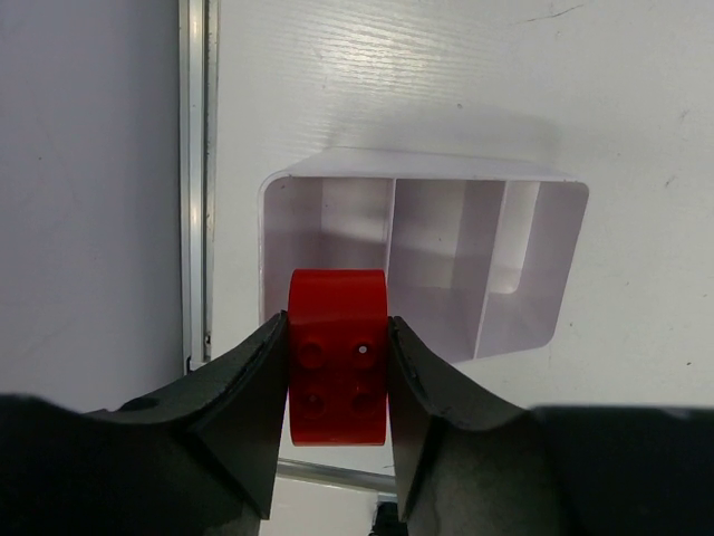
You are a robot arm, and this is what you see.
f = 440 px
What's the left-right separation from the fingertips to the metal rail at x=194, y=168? It's 0.109 m to the left.
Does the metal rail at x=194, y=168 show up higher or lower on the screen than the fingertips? In the image, the metal rail at x=194, y=168 appears higher than the fingertips.
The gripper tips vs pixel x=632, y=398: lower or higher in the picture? The gripper tips are higher in the picture.
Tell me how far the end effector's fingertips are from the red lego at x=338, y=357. Distance is 0.013 m.
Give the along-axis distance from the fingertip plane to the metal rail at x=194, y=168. That'd be 0.167 m.
